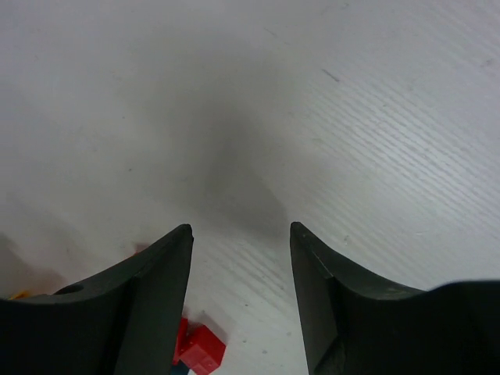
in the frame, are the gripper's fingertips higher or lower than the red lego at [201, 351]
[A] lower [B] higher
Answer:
[B] higher
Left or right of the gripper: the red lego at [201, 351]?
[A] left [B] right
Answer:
[A] left
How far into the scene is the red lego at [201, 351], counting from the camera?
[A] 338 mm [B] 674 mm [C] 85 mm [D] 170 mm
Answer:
[D] 170 mm
